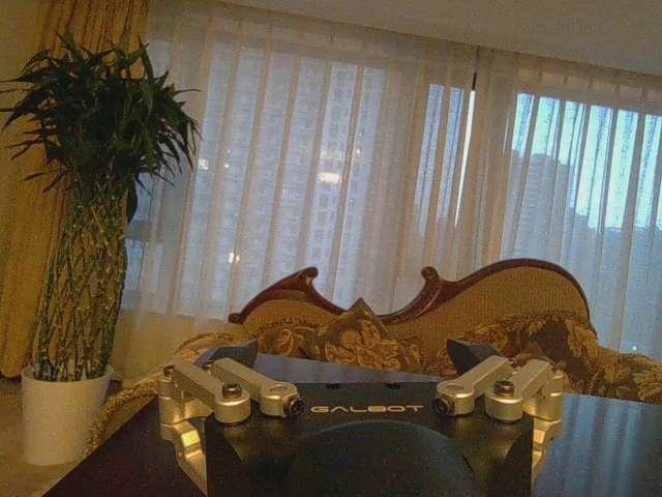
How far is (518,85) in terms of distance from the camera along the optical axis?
2590mm

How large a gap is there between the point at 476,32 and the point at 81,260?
7.432ft

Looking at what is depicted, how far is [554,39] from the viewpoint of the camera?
216.1cm

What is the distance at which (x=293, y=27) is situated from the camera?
8.166ft

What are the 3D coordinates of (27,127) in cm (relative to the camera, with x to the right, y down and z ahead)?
(-166.2, -68.7, 219.3)

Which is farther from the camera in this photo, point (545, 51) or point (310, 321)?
point (545, 51)

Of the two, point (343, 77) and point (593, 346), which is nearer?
point (593, 346)

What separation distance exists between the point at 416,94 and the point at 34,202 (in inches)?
91.69

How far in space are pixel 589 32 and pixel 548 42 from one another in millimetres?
193

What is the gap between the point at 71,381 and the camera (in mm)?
1665

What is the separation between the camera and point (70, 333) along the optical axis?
5.641 ft

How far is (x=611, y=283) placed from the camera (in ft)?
8.56

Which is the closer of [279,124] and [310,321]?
[310,321]

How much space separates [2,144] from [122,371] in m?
1.42

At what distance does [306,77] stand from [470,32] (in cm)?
96.4

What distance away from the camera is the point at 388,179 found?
2.54 meters

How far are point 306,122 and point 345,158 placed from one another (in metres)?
0.33

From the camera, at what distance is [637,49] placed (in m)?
2.13

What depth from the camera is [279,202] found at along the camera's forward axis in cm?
250.4

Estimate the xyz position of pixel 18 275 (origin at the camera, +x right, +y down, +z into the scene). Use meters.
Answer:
(-1.788, 0.124, 2.289)

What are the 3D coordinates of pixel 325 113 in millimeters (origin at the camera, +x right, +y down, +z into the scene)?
(-48, -868, 2509)
